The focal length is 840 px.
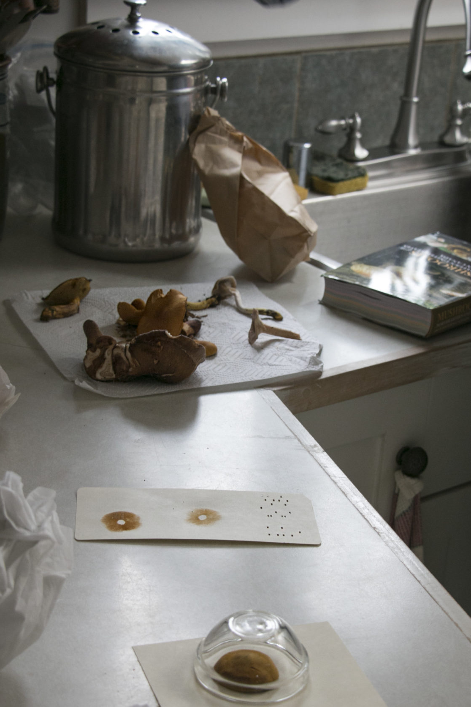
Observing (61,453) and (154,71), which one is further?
(154,71)

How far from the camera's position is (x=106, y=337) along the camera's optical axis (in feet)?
2.98

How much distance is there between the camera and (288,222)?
3.87 feet

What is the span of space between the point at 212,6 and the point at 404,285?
0.80 m

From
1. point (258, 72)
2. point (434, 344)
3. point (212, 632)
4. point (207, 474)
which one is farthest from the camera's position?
point (258, 72)

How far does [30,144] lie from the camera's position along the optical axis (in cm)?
139

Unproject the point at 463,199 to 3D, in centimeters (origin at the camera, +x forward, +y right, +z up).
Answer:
(196, 53, 36)

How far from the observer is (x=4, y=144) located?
1.25 meters

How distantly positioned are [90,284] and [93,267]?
8 cm

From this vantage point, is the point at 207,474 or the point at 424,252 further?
the point at 424,252

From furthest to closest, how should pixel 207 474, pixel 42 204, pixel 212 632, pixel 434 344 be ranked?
pixel 42 204 → pixel 434 344 → pixel 207 474 → pixel 212 632

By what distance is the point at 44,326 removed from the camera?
1018 mm

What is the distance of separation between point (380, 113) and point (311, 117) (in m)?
0.20

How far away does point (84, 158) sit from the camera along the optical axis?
1188 millimetres

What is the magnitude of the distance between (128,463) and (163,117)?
0.58 meters

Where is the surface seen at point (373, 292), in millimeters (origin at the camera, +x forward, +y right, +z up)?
(1084, 178, 79)

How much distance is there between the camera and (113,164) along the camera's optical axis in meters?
1.17

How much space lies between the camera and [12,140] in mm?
1397

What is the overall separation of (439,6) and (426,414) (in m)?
1.19

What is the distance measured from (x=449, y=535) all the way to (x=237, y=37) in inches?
41.0

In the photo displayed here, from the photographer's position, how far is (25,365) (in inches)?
36.9

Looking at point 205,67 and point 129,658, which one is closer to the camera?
point 129,658

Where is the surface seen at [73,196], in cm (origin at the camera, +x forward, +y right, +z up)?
(122, -24, 23)
